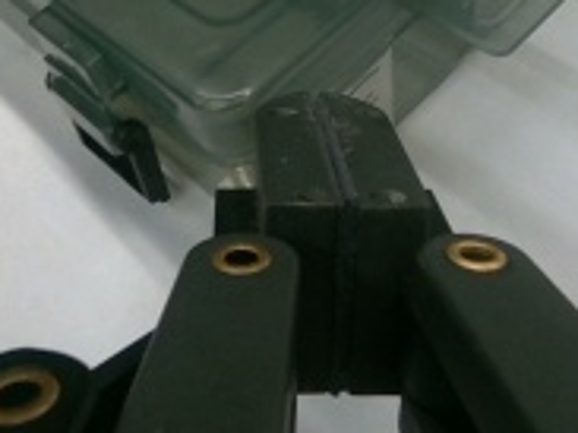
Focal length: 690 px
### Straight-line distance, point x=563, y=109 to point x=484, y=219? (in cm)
3.3 centimetres

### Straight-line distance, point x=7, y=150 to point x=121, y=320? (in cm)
5.8 centimetres

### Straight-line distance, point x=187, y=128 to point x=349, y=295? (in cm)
4.7 centimetres

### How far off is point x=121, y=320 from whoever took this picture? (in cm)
13.7 centimetres

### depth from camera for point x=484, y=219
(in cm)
13.8 centimetres

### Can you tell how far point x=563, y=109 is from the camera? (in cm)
14.8 centimetres

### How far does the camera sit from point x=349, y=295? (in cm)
8.0 centimetres

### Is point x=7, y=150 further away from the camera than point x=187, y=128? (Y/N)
Y

